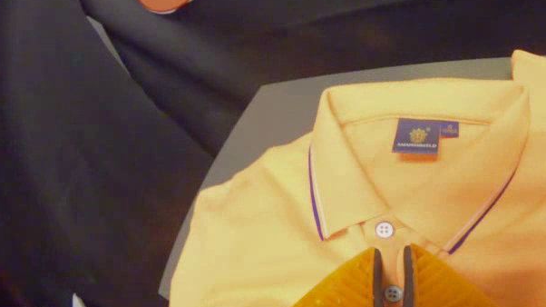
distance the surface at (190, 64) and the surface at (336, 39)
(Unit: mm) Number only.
452

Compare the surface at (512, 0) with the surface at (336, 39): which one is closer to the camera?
surface at (512, 0)

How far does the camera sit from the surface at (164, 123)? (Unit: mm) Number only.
975

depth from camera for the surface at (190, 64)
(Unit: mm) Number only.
814

